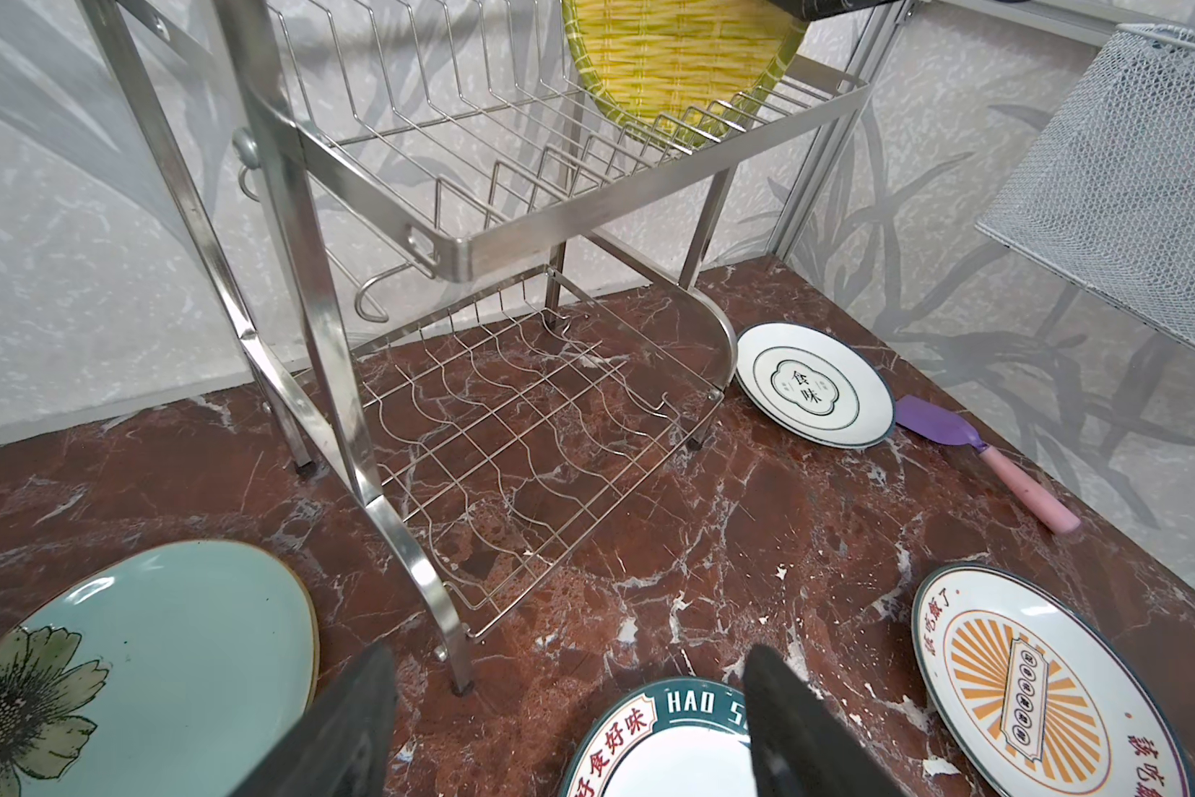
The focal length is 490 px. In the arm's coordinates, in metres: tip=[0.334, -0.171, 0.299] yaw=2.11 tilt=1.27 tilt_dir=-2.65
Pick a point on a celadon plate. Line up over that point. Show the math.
Celadon plate: at (133, 642)
Where the gripper would land: below the picture
Error right in the picture ≈ -0.259 m
Error up in the picture ≈ 0.100 m
Picture right, in the arm's axes = (cos(yaw), sin(yaw)) = (cos(2.11), sin(2.11)) = (-0.513, 0.858)
Picture up, in the arm's axes = (-sin(yaw), cos(yaw)) = (-0.858, -0.513)
Move = error right * picture right + error up * picture up = -0.259 * (-0.513, 0.858) + 0.100 * (-0.858, -0.513) = (0.047, -0.274) m
Goal = tip + move = (0.334, -0.171) + (0.047, -0.274) = (0.381, -0.445) m
Distance to move = sqrt(0.047^2 + (-0.274)^2) = 0.278 m
Lined up before moving (within 0.02 m)? 0.278 >= 0.02, so no
